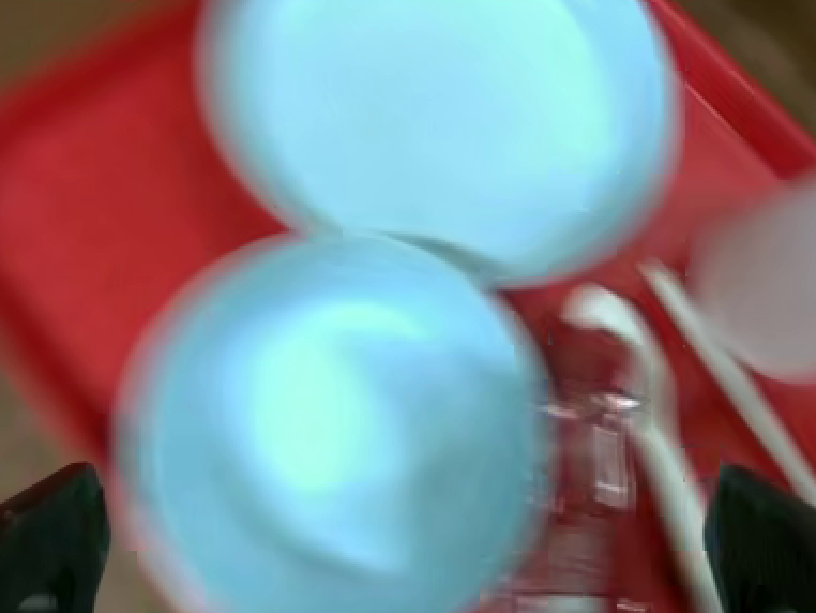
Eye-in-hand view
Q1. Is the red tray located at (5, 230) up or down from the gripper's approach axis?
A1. down

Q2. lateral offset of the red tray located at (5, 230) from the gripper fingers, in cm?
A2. left: 14.7 cm

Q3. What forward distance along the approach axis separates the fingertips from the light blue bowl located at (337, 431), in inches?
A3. 4.6 in

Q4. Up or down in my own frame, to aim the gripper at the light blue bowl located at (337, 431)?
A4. down

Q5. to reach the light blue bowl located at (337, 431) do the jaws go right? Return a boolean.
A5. false

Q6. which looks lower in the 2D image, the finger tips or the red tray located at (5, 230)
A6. the finger tips

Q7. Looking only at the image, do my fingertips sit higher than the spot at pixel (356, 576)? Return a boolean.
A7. true

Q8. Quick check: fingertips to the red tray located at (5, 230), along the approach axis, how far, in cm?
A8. 15.6 cm

